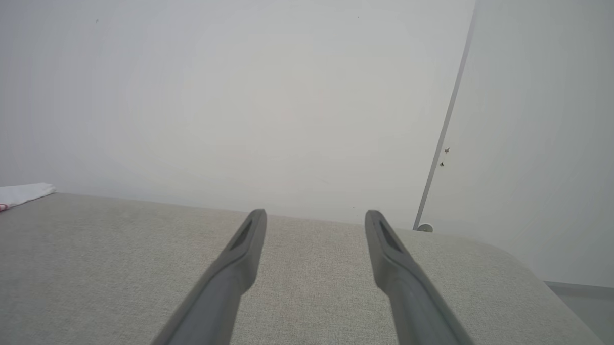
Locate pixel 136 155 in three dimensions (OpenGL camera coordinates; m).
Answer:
(-0.422, 0.042, -0.620)

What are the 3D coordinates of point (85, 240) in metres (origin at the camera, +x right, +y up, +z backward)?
(-0.317, -0.098, -0.352)

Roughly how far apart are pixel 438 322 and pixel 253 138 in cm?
56.3

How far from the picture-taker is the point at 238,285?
0.08 m

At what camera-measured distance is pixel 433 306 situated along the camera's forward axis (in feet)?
0.21

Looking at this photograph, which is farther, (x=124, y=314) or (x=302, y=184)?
(x=302, y=184)

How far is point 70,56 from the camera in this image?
1.762 ft

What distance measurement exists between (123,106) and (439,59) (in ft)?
2.30

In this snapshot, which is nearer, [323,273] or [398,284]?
[398,284]

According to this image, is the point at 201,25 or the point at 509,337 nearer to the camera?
the point at 509,337

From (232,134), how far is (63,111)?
416mm

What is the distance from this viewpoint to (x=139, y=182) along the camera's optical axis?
25.48 inches

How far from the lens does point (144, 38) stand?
1.697 feet

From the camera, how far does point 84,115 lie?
1.931 feet

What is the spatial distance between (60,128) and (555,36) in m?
1.14

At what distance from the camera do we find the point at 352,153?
0.59 meters

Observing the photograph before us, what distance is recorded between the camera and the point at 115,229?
1.260 ft

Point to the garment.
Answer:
(14,194)
